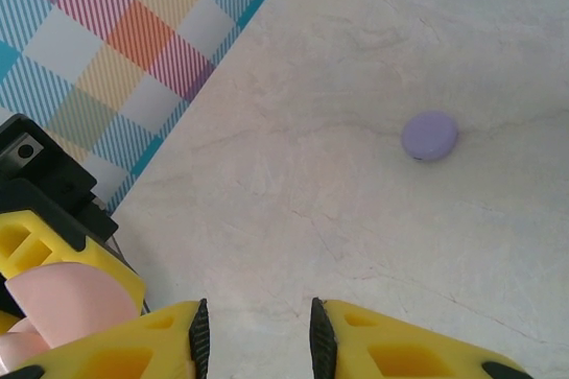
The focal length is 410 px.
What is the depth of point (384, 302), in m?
0.36
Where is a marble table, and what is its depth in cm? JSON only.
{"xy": [360, 41], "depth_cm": 51.8}
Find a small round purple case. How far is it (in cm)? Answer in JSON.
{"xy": [430, 136], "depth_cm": 37.5}
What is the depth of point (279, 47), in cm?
62.7
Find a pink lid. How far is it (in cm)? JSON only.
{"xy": [68, 302], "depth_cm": 10.8}
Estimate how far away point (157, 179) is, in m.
0.69
